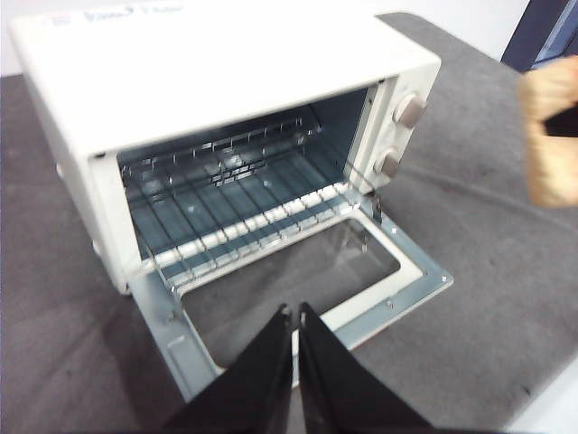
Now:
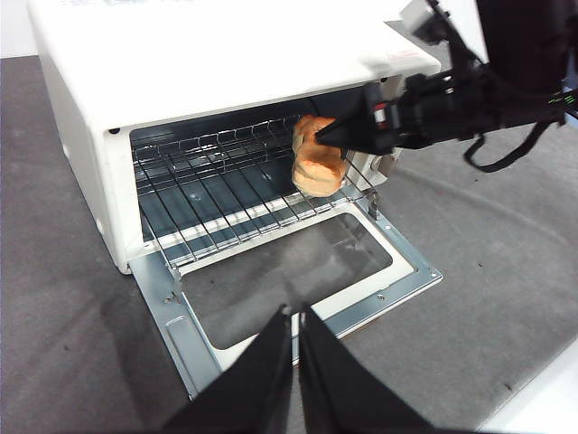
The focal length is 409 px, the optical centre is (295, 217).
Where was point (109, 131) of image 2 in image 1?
[94, 156]
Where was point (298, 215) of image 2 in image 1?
[299, 223]
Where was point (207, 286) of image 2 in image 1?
[209, 301]
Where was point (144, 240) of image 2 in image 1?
[143, 258]
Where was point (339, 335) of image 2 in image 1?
[347, 348]
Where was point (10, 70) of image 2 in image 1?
[4, 90]
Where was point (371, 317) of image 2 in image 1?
[381, 326]
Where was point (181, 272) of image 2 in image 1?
[180, 291]
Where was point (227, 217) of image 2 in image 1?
[225, 229]
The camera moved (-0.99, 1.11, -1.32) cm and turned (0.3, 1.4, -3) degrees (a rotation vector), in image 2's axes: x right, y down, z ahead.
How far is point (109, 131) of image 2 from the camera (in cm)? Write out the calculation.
In image 1: (94, 156)
Lens distortion: small
Corrected for the turn = (94, 156) rotated by (-0.3, -1.4, 3) degrees = (85, 147)
Parallax in x = 85 - 109 = -24 px
Pixels from centre = 85 - 295 = -210 px
Depth = (focal length * move right - pixels from centre * move ahead) / parallax = (409 * (-0.99) - (-210) * (-1.32)) / (-24) = (-404.91 - 277.2) / (-24) = -682.11 / (-24) = 28.4 cm
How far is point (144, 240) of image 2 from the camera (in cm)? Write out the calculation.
In image 1: (143, 258)
Lens distortion: small
Corrected for the turn = (143, 258) rotated by (-0.3, -1.4, 3) degrees = (129, 252)
Parallax in x = 129 - 144 = -15 px
Pixels from centre = 129 - 295 = -166 px
Depth = (focal length * move right - pixels from centre * move ahead) / parallax = (409 * (-0.99) - (-166) * (-1.32)) / (-15) = (-404.91 - 219.12) / (-15) = -624.03 / (-15) = 41.6 cm
